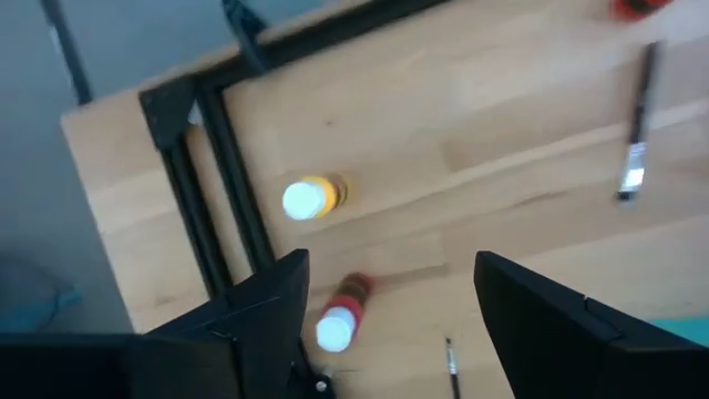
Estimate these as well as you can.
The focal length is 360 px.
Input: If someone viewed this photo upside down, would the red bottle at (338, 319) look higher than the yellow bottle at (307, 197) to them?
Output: yes
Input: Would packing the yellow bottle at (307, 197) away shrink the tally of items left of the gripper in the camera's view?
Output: yes
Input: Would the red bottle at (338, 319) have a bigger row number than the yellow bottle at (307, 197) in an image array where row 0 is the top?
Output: yes
